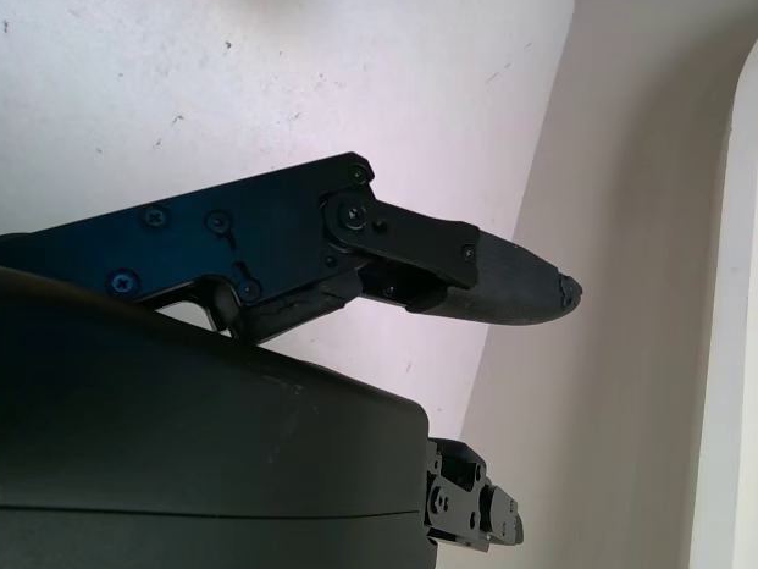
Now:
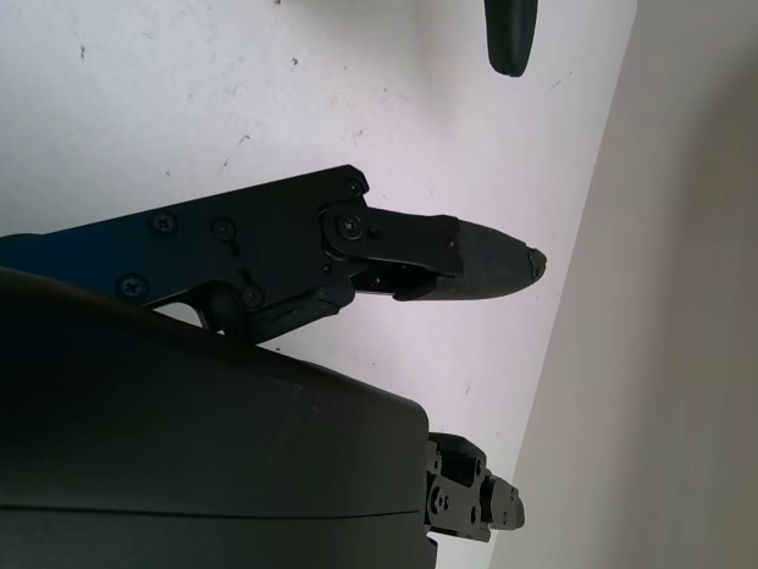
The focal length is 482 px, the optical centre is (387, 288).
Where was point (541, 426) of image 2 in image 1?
[483, 403]
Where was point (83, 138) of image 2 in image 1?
[9, 113]
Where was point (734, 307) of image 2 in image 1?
[657, 287]
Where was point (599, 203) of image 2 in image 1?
[538, 190]
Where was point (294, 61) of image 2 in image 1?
[228, 45]
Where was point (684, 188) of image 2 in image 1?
[615, 177]
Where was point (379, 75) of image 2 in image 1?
[314, 60]
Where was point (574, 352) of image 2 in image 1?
[514, 332]
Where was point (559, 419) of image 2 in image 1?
[500, 395]
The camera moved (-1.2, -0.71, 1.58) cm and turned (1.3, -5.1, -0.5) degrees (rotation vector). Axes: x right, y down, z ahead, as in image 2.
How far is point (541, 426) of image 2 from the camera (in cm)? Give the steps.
Match in image 1: (483, 403)
Lens distortion: small
Without the rotation = (483, 403) rotated by (-1.3, 5.1, 0.5) degrees = (528, 418)
Parallax in x = 528 - 541 = -13 px
Pixels from centre = 528 - 387 = 141 px
Depth = (focal length * move right - pixels from centre * move ahead) / parallax = (482 * (-1.2) - 141 * 1.58) / (-13) = (-578.4 - 222.78) / (-13) = -801.18 / (-13) = 61.6 cm
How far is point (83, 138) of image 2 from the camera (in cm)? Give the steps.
Match in image 1: (9, 113)
Lens distortion: small
Without the rotation = (9, 113) rotated by (-1.3, 5.1, 0.5) degrees = (78, 133)
Parallax in x = 78 - 83 = -5 px, too small to triangulate
Depth ≈ 15.8 cm
